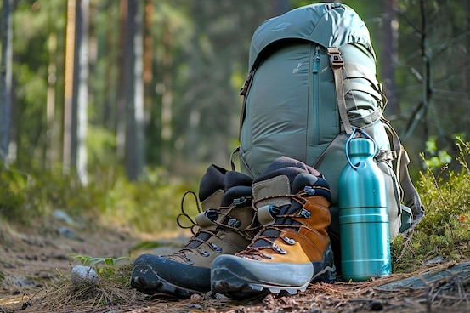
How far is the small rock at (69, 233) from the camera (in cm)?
673.8
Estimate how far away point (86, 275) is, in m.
3.199
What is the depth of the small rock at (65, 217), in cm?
728.5
